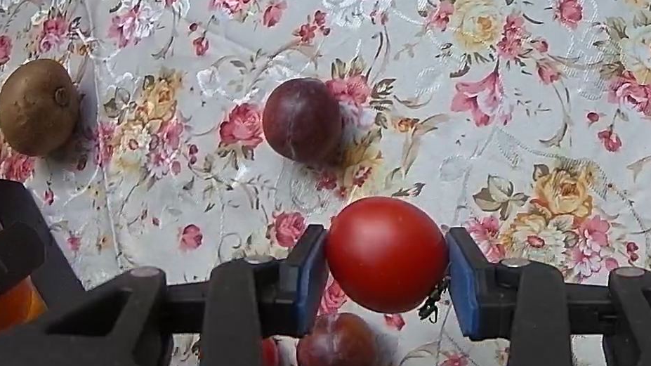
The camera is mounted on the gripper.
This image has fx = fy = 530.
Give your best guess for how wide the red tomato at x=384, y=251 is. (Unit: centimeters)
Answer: 2.8 cm
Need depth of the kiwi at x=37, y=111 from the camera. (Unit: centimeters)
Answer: 22.7 cm
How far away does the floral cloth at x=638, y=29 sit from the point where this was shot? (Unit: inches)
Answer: 8.9 in
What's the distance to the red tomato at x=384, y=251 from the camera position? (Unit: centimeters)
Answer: 11.4 cm
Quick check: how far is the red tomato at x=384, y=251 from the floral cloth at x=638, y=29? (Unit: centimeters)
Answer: 17.9 cm
